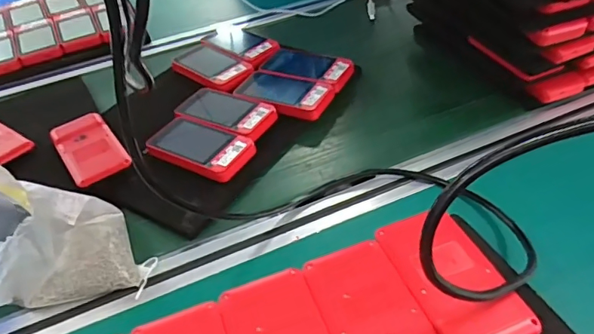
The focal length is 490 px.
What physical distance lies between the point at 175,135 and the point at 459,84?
0.40 meters

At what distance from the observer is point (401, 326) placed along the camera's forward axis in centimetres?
30.7

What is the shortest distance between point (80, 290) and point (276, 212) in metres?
0.20

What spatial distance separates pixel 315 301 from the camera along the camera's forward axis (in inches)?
13.00

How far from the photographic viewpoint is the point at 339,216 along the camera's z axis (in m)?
0.50

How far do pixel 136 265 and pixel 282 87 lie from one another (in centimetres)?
29.4

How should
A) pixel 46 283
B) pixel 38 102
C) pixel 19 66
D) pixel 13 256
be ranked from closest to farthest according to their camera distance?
pixel 13 256, pixel 46 283, pixel 38 102, pixel 19 66

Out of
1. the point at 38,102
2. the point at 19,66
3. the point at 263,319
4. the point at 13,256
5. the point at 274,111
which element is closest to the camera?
the point at 263,319

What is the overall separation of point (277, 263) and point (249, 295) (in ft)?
0.41

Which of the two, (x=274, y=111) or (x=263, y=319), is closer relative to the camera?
(x=263, y=319)

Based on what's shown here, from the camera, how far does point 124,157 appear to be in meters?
0.56

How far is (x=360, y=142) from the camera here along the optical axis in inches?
24.00

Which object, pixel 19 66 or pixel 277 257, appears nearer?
pixel 277 257

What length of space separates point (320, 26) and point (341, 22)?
0.123 feet

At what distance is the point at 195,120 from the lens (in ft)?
1.96

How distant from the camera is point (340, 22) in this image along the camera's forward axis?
83.2 cm

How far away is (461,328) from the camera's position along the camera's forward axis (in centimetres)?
29.9

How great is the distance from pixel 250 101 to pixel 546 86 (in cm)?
36.9

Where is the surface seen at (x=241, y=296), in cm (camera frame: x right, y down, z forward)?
(-3.9, 9.1, 34.0)

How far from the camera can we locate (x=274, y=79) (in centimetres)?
64.9

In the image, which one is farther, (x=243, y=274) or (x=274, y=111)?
(x=274, y=111)

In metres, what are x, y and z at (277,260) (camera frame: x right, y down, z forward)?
(-0.019, 0.090, 0.464)

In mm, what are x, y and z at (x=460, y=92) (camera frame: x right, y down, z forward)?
(237, -108, 698)
